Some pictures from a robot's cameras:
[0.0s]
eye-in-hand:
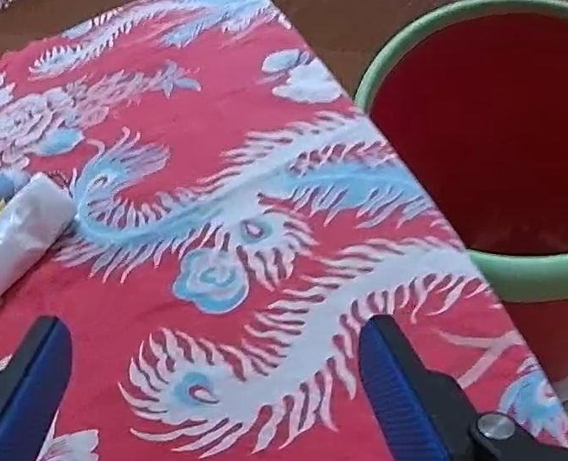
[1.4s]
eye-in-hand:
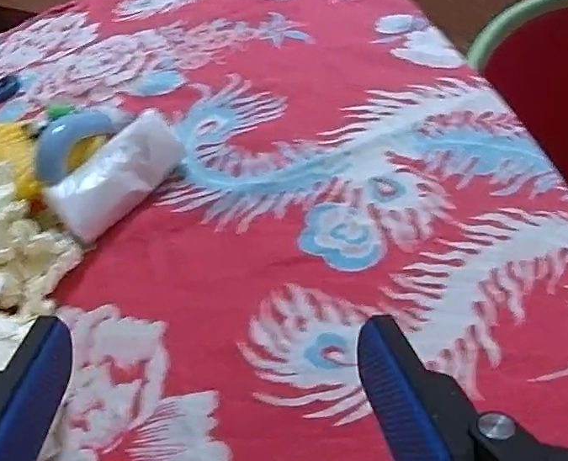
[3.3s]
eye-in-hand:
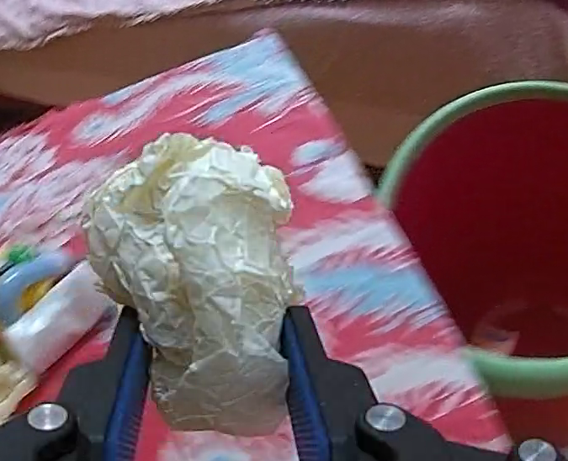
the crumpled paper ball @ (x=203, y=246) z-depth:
0.114 m
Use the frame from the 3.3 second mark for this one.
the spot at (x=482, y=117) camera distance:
0.385 m
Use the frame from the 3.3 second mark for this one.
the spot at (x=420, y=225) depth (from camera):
0.410 m
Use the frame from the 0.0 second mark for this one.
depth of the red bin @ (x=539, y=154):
0.424 m
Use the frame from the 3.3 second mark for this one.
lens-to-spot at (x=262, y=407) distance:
0.113 m
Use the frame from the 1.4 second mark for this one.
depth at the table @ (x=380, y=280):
0.200 m
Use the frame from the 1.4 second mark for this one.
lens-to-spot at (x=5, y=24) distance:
1.581 m
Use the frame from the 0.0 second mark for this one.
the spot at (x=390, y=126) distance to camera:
0.377 m
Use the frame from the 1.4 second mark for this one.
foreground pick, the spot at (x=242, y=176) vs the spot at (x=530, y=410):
the spot at (x=530, y=410)
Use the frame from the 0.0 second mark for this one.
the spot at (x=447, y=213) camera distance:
0.472 m
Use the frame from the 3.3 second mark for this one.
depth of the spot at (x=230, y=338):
0.107 m
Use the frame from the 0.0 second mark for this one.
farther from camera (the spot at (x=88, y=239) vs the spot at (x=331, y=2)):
the spot at (x=331, y=2)
